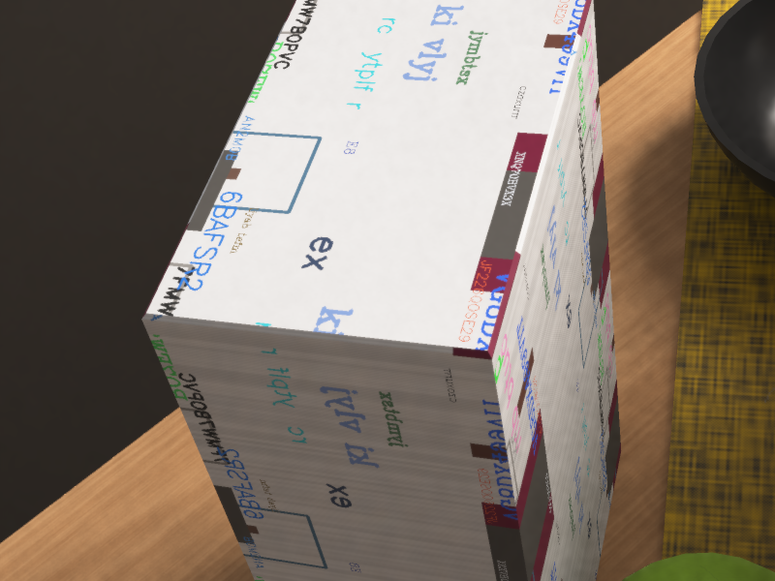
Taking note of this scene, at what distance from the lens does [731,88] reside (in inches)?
18.61

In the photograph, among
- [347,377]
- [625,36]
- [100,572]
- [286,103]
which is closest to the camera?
[347,377]

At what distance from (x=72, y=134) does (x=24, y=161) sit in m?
0.026

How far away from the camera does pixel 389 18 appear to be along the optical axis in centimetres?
29.5

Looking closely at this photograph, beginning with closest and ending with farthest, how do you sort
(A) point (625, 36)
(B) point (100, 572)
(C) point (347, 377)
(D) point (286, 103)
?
1. (C) point (347, 377)
2. (D) point (286, 103)
3. (B) point (100, 572)
4. (A) point (625, 36)

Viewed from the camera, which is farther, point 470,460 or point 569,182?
point 569,182

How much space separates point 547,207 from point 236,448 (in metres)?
0.074

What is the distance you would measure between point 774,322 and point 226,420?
0.217m

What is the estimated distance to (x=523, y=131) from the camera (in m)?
0.266

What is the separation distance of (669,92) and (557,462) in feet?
0.776

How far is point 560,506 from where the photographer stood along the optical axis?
0.314 metres

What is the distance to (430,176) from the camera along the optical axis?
0.262 m

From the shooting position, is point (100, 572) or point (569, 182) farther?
point (100, 572)

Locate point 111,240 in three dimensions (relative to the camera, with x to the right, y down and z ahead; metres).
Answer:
(-0.136, -0.025, 0.712)

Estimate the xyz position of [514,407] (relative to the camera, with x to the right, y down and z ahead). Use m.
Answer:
(0.023, 0.021, 0.255)

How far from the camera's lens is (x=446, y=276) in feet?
0.803

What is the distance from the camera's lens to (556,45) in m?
0.281

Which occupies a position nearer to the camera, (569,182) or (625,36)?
(569,182)

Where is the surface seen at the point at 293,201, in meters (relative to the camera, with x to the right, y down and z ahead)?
(-0.017, -0.016, 0.263)

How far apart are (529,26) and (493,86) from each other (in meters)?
0.019

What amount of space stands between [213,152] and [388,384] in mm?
499

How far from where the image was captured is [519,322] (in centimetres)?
25.2

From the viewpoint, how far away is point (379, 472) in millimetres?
268
